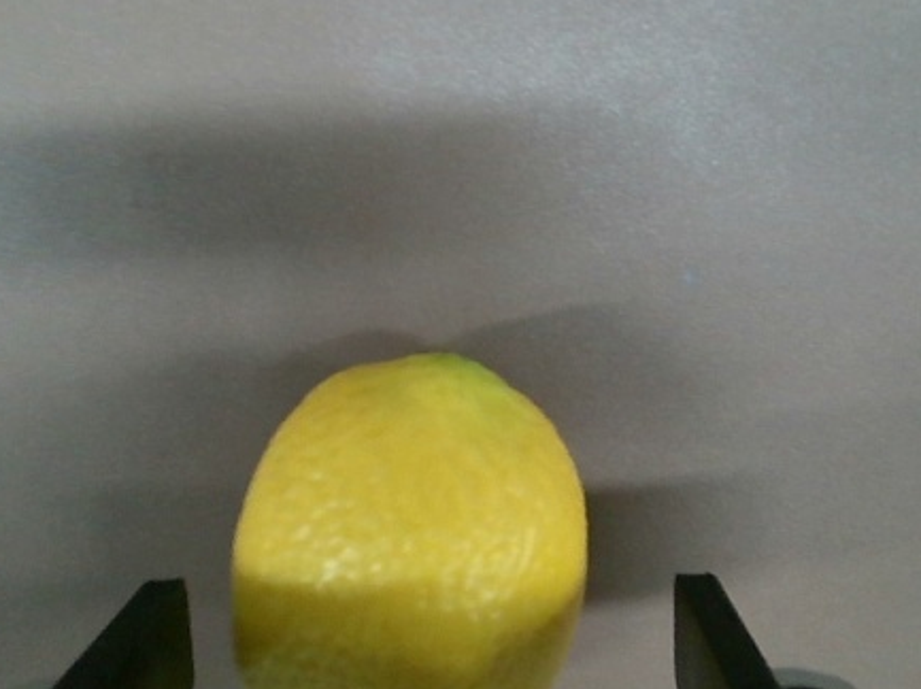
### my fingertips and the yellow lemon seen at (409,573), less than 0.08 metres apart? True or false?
True.

